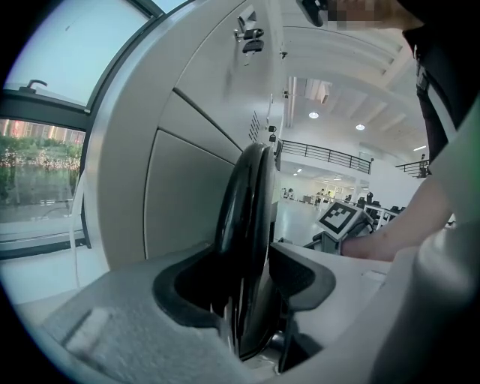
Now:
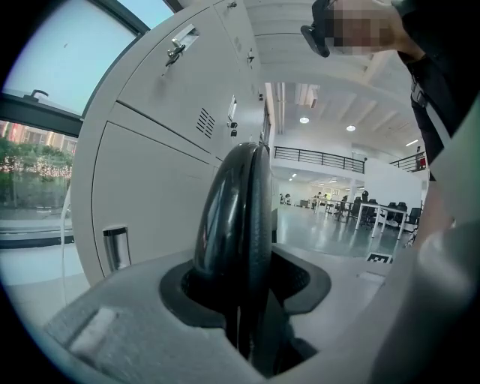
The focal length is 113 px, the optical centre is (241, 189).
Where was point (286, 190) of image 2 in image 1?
[289, 185]
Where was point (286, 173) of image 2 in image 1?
[291, 168]
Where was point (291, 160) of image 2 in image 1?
[297, 155]
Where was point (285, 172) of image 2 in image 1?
[290, 167]
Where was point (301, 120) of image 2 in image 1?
[311, 115]
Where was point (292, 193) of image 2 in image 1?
[296, 188]
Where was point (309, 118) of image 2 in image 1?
[318, 113]
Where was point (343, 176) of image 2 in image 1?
[349, 175]
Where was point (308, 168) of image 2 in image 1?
[314, 164]
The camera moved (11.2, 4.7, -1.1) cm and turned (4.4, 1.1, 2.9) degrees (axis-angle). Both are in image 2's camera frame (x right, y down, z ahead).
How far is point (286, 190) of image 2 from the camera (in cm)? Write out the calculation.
Match in image 1: (289, 185)
Lens distortion: small
Corrected for the turn = (289, 185) rotated by (-4.4, -1.1, -2.9) degrees = (286, 191)
Shift in y = 191 − 190 = 1 px, too small to triangulate
Depth by eye ≈ 743.0 cm
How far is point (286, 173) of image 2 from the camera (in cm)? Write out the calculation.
Match in image 1: (291, 168)
Lens distortion: small
Corrected for the turn = (291, 168) rotated by (-4.4, -1.1, -2.9) degrees = (287, 175)
Shift in y = 175 − 173 = 2 px, too small to triangulate
Depth by eye ≈ 729.8 cm
